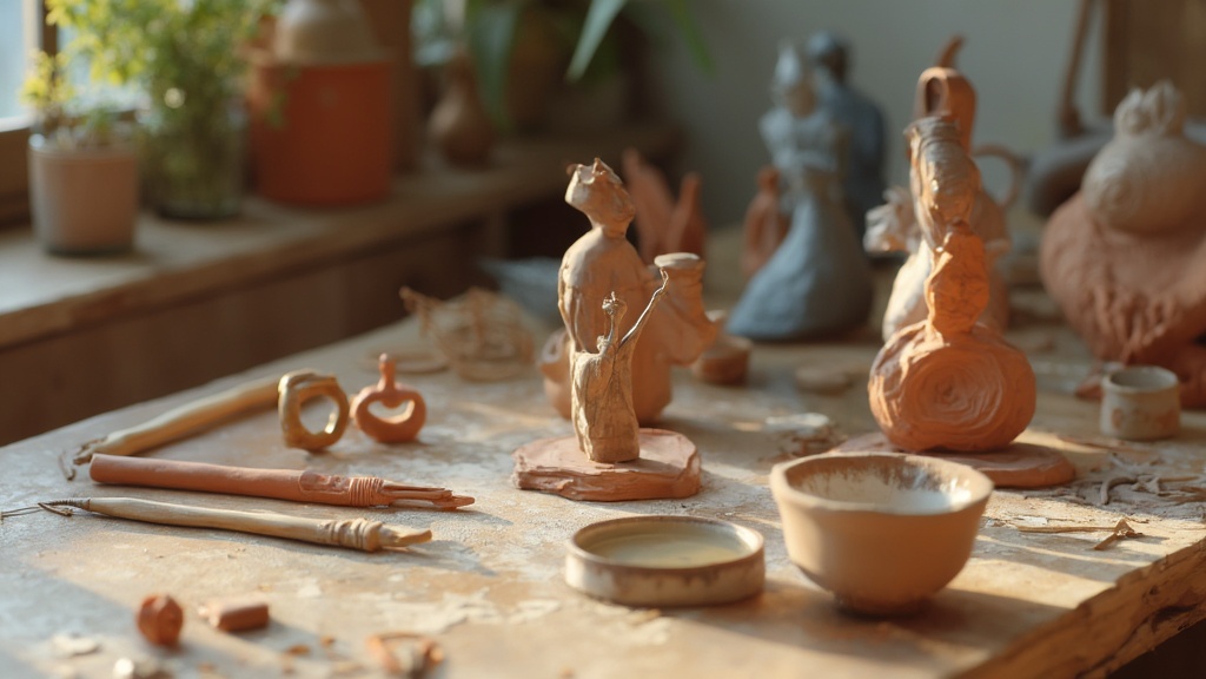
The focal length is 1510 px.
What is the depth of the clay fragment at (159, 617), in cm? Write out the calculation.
Edge pixels: (160, 593), (160, 647)
Physical size ≈ 5.6 cm
Apparent size = 647 - 593 = 54 px
Distance = focal length · physical size / apparent size = 1510 · 5.6 / 54 = 156.6 cm
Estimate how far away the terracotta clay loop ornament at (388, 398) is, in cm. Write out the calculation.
Edge pixels: (395, 359), (354, 424)
Physical size ≈ 11.5 cm
Apparent size = √((395 - 354)² + (424 - 359)²) = 77 px
Distance = focal length · physical size / apparent size = 1510 · 11.5 / 77 = 225.5 cm
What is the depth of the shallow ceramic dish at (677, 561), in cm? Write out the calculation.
Edge pixels: (563, 563), (765, 563)
Physical size ≈ 22.9 cm
Apparent size = 765 - 563 = 202 px
Distance = focal length · physical size / apparent size = 1510 · 22.9 / 202 = 171.2 cm
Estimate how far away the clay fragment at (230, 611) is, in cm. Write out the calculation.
Edge pixels: (199, 615), (270, 606)
Physical size ≈ 7.7 cm
Apparent size = √((270 - 199)² + (615 - 606)²) = 72 px
Distance = focal length · physical size / apparent size = 1510 · 7.7 / 72 = 161.5 cm
